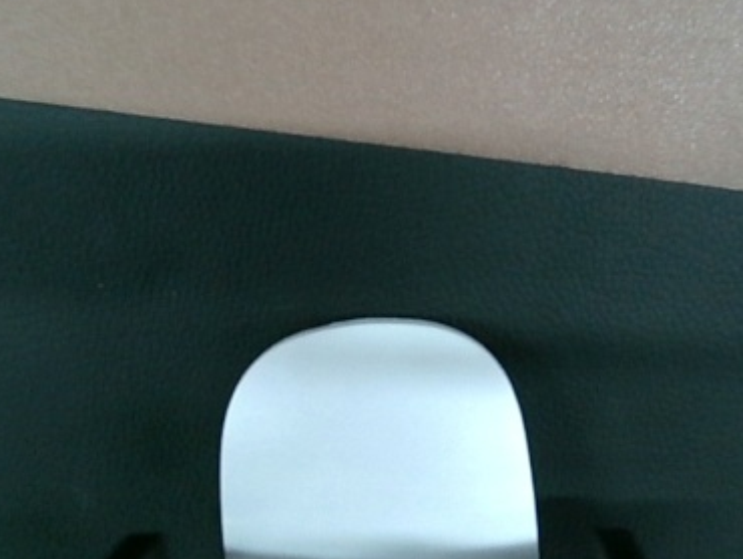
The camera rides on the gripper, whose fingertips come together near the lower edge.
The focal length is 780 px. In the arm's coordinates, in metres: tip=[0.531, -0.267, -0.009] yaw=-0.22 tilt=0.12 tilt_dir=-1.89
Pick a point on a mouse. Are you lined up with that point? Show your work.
Mouse: pixel (378, 507)
Going straight down, the gripper lands at: (383, 550)
Gap right in the image ≈ 0.001 m
Gap up in the image ≈ 0.021 m
Image right, in the arm's axes = (cos(yaw), sin(yaw)) = (cos(-0.22), sin(-0.22)) = (0.976, -0.218)
Image up, in the arm's axes = (-sin(yaw), cos(yaw)) = (0.218, 0.976)
Move = gap right * image right + gap up * image up = 0.001 * (0.976, -0.218) + 0.021 * (0.218, 0.976) = (0.006, 0.020) m
Target = tip + move = (0.531, -0.267) + (0.006, 0.020) = (0.537, -0.247) m
Distance to move = sqrt(0.006^2 + 0.020^2) = 0.021 m
Lined up (within 0.02 m)? 0.021 >= 0.02, so no
